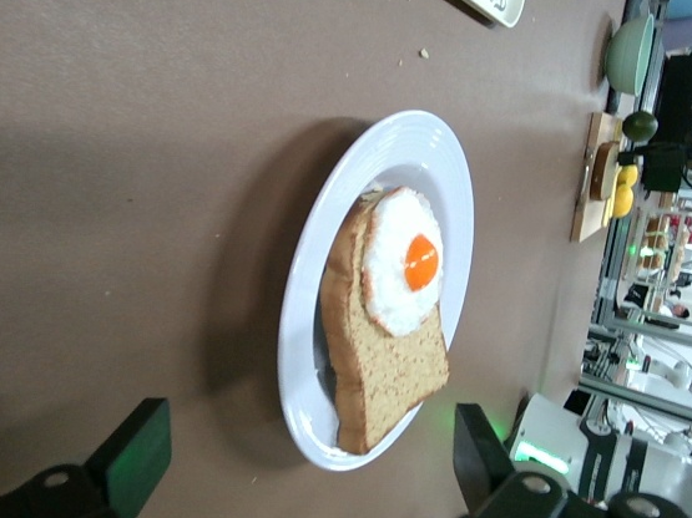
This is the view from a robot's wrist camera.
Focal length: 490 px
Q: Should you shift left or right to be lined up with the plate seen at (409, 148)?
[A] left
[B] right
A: B
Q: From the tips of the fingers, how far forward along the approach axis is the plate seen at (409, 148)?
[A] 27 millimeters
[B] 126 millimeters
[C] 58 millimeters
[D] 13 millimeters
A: B
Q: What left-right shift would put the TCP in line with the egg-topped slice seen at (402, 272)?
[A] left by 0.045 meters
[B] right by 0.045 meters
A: B
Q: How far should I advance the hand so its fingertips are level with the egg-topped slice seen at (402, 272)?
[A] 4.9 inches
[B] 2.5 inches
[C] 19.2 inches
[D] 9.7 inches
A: A
